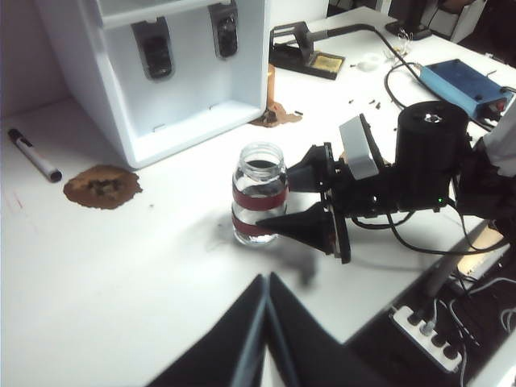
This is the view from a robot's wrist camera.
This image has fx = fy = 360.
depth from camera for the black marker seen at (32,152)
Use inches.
The camera is 21.7 in from the black marker seen at (32,152).
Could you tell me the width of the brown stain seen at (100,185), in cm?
I'd put it at 10.8 cm.
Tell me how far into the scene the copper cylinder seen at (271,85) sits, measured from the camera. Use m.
0.649 m from the camera.
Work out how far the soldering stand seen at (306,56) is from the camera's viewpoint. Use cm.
76.0 cm.
